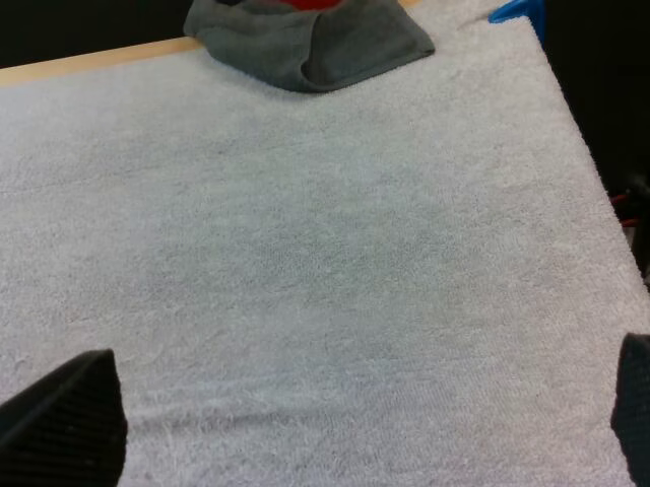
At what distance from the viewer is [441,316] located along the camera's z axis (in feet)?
1.253

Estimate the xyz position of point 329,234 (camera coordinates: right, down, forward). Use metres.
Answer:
(-0.002, -0.013, 0.448)

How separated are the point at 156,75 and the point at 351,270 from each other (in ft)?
1.214

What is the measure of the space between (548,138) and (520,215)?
8.8cm

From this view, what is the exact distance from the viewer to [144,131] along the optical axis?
59.0 cm

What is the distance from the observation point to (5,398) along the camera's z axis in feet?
1.321

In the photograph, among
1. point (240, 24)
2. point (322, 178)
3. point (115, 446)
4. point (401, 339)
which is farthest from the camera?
point (240, 24)

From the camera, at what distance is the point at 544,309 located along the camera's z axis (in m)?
0.371

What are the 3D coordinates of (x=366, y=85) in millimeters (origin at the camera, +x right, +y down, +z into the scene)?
(31, -155, 572)

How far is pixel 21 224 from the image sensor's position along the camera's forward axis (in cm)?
52.7

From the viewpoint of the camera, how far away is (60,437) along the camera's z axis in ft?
0.265

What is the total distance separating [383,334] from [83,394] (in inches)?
11.87

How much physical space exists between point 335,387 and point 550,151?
247 millimetres

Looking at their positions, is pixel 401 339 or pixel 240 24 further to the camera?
pixel 240 24

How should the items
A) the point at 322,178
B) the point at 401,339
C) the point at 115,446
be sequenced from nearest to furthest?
the point at 115,446 < the point at 401,339 < the point at 322,178

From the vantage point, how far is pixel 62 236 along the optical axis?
0.506m

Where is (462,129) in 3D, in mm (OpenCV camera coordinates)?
(106, -101, 503)

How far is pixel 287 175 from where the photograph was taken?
50.4 cm

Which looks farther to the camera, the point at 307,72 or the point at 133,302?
the point at 307,72

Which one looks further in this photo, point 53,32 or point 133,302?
point 53,32

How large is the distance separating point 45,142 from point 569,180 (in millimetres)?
483

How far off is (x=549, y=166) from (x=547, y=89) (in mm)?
99

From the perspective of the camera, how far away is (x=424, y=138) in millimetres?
504
